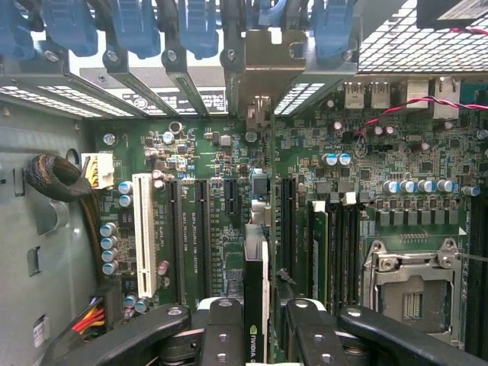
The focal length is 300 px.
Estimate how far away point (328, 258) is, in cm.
21.6
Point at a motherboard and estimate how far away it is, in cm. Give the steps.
Pixel: (367, 226)
Endpoints: (108, 191), (470, 223)
Span in the image = √((470 - 108)² + (223 - 191)²) = 363 px
Actual span ≈ 26.8 cm
Depth = focal length · actual span / span in the image = 300 · 26.8 / 363 = 22.1 cm
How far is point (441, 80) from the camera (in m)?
0.184
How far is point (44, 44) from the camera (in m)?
0.098
